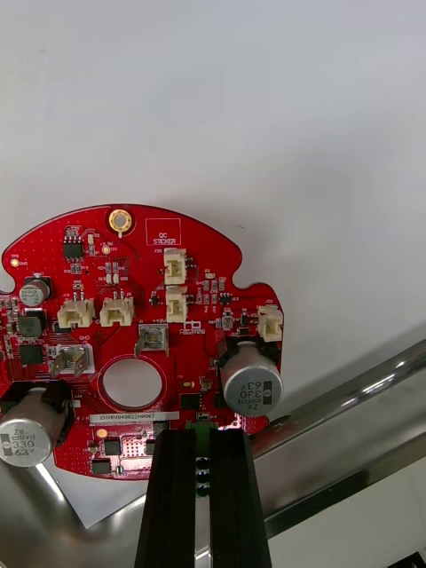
For the log: distance between the round red circuit board seen at (133,293) and the metal tray seen at (355,399), in inches? Just the number.
4.2
Tell me how far into the scene the metal tray seen at (355,399) sits, measured from the camera. Answer in inches. Just the number.
5.9
What depth does the camera see the round red circuit board seen at (133,293) at, in inches? Just the number.
4.2
Need depth of the spot at pixel (61,223) from the camera. Answer in inches. Just the number.
3.9
Distance to the spot at pixel (403,338) exceeds distance to the spot at pixel (86,106) by how much, in inches? Just the number.
1.6
Is the spot at pixel (286,326) nearer the camera than the spot at pixel (177,422) is? Write 1 for yes and 0 for no.
0
the depth at the spot at pixel (64,343), in inches? Just the number.
4.3
Find the depth of the spot at pixel (53,62). Answer in inches. Just the number.
4.3
